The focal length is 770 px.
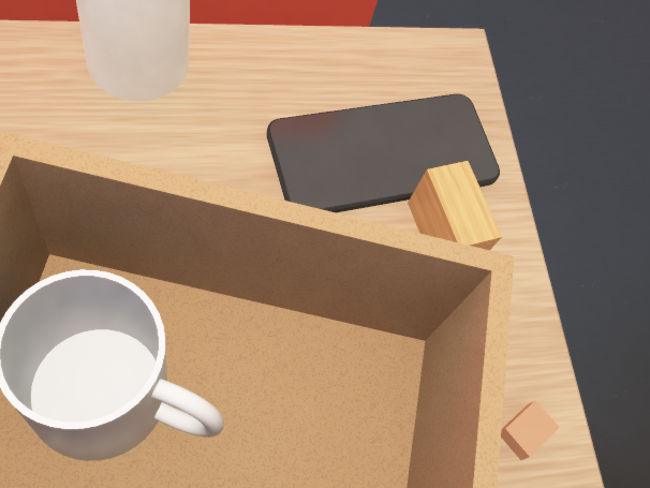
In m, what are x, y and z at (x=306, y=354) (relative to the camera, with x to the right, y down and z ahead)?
(-0.011, 0.068, 0.472)

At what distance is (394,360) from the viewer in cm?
48.0

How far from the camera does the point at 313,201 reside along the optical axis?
0.511m

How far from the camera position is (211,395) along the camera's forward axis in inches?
17.81

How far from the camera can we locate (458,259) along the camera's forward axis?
1.260 ft

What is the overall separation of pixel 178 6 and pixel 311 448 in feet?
0.904

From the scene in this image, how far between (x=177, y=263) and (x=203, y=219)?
0.066 m

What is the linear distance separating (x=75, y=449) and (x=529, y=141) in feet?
4.554

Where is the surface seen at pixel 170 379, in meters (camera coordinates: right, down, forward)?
(-0.090, 0.079, 0.452)

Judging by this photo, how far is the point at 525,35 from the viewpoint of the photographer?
1.747m

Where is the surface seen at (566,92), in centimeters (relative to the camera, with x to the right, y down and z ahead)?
(53.7, -33.6, 169.8)

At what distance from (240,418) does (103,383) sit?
8.1cm

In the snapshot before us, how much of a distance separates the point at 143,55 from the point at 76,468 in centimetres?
25.0

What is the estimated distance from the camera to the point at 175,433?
440mm

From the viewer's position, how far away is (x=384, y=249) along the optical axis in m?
0.385

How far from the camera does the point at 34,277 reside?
1.482 ft

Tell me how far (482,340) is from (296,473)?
14.3 cm

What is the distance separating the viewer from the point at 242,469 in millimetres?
438
